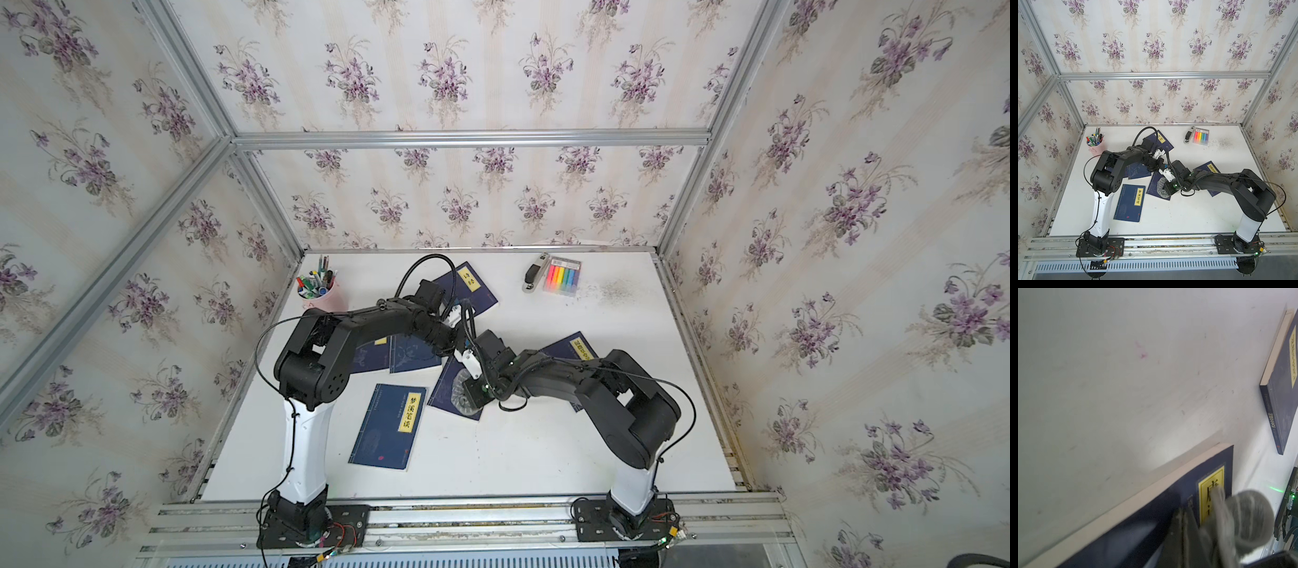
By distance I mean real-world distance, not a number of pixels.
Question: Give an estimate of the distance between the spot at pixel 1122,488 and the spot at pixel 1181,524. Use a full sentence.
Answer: In the real scene, the spot at pixel 1122,488 and the spot at pixel 1181,524 are separated by 3.4 cm, point to point.

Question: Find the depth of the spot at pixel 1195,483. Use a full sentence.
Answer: The scene depth at the spot at pixel 1195,483 is 9.6 cm.

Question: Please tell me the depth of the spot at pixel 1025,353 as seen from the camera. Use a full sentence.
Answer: Looking through the camera, the spot at pixel 1025,353 is about 5.7 cm away.

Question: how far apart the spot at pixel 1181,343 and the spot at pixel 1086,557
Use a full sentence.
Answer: The spot at pixel 1181,343 and the spot at pixel 1086,557 sit about 10.4 cm from each other.

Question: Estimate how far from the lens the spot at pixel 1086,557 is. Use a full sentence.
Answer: The spot at pixel 1086,557 has a depth from the camera of 6.8 cm.

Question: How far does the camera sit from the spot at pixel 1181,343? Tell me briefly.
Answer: The depth of the spot at pixel 1181,343 is 8.8 cm.

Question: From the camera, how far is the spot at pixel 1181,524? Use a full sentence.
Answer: The photo places the spot at pixel 1181,524 at a depth of 7.8 cm.

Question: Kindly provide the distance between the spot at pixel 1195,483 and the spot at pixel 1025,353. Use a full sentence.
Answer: Between the spot at pixel 1195,483 and the spot at pixel 1025,353, the distance is 9.4 cm.

